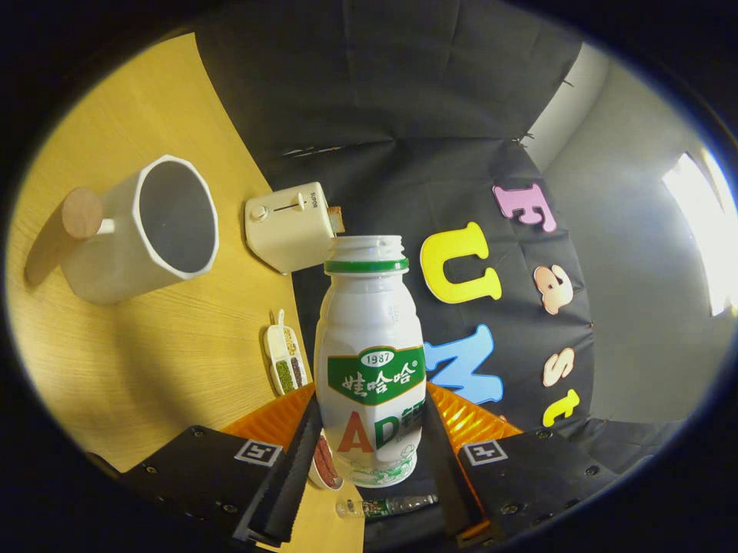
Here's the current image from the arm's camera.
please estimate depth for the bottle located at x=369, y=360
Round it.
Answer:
Roughly 10 cm
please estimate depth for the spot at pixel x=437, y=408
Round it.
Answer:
Roughly 11 cm
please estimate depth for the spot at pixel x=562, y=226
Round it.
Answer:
Roughly 110 cm
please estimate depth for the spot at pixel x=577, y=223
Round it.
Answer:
Roughly 194 cm
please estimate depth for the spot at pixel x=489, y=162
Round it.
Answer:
Roughly 119 cm
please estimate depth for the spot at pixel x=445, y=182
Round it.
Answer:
Roughly 110 cm
